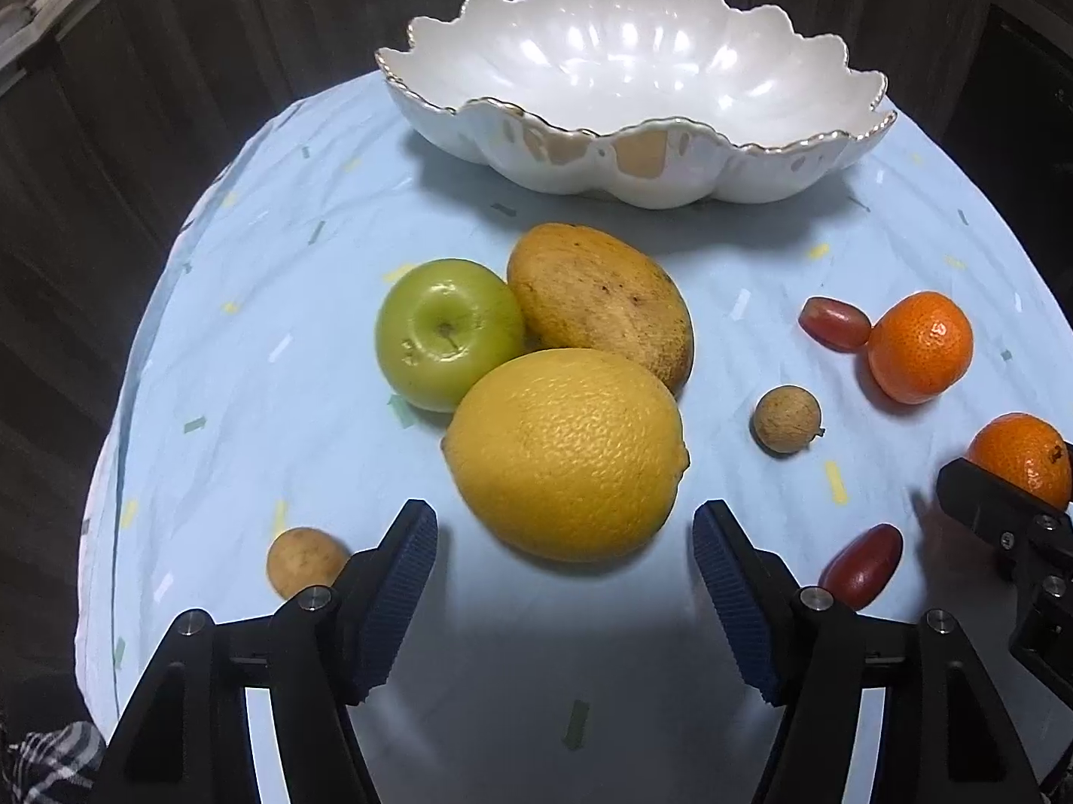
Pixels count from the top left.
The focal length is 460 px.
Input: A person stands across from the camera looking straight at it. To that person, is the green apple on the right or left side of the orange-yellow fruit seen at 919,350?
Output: Right.
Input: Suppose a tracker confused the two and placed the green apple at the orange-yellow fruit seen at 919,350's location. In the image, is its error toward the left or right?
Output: Right.
